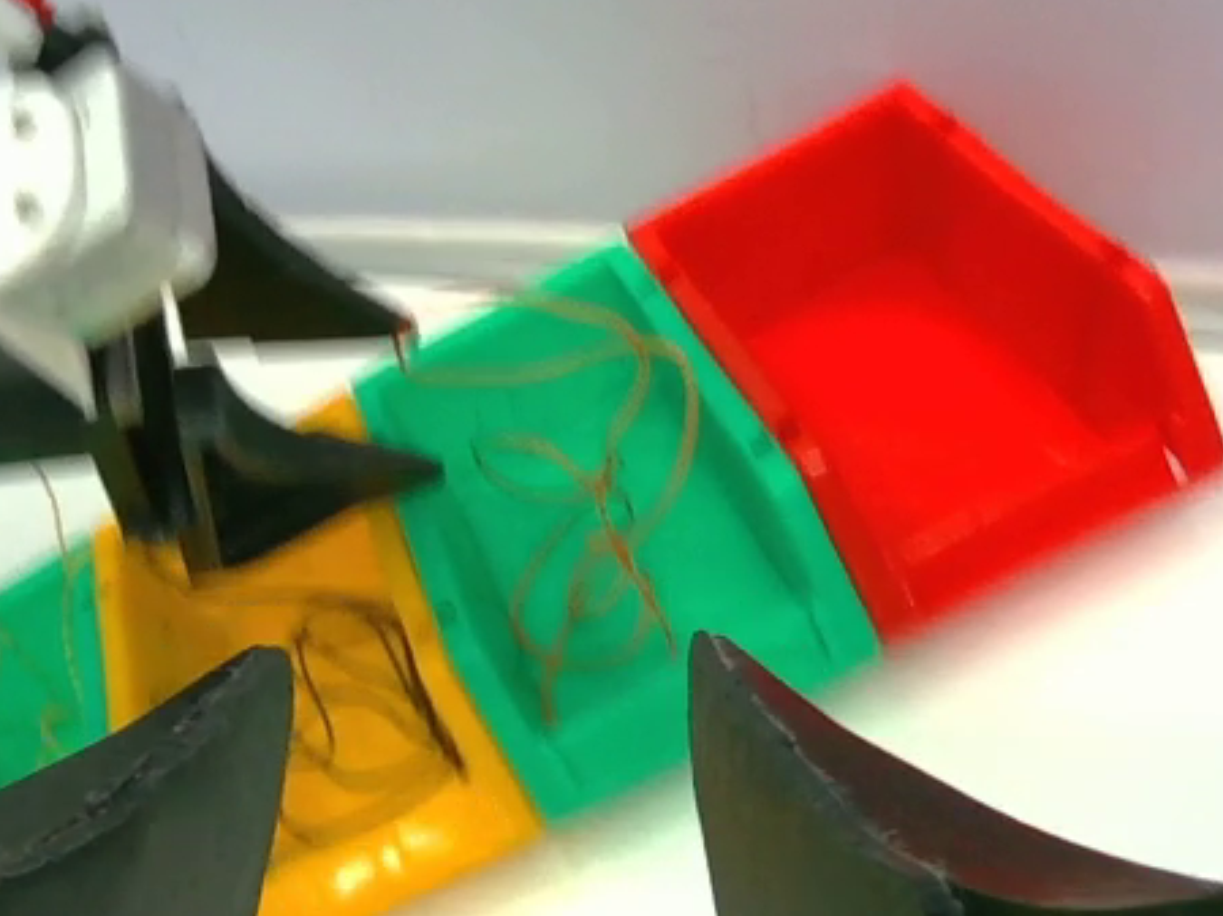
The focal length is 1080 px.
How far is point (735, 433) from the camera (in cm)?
33.6
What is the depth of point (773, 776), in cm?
10.2
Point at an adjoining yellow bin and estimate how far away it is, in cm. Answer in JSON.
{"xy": [376, 661], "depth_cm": 43.1}
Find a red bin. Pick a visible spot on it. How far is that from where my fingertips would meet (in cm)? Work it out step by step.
Where the fingertips would meet: at (487, 666), depth ≈ 14.9 cm
Red bin: at (974, 376), depth ≈ 40.2 cm
Ahead = object depth − fingertip depth = 40.2 − 14.9 = 25.3 cm
Right of the fingertips ≈ 17.4 cm
Down from the fingertips ≈ -7.6 cm
Straight-line distance = √(ahead² + right² + down²) = √(25.3² + 17.4² + (-7.6)²) = 31.6 cm
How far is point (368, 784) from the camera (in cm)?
40.4
